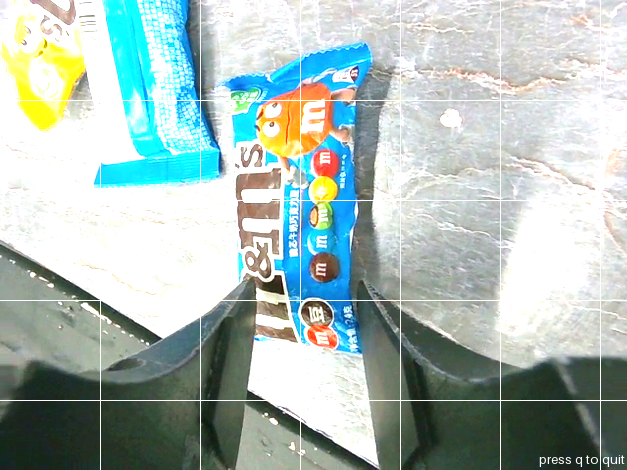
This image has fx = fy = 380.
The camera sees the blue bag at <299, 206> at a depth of 13.7 centimeters.
